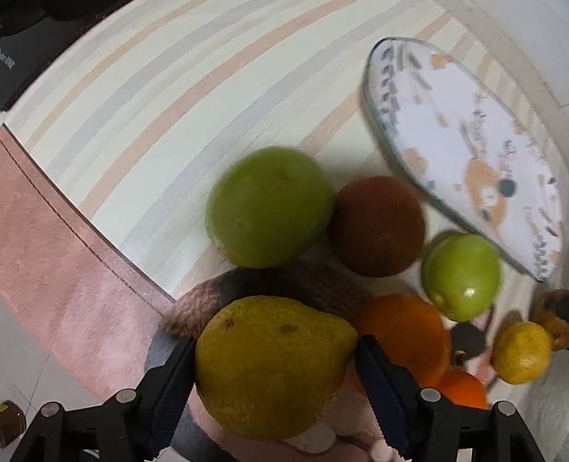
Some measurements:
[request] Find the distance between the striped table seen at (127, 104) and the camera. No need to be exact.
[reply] Approximately 0.15 metres.
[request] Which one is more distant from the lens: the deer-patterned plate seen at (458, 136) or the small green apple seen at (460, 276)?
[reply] The farther one is the deer-patterned plate.
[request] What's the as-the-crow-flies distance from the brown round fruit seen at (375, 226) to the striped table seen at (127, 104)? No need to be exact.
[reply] Somewhere around 0.17 metres.
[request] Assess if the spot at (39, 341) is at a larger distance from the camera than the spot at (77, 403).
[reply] No
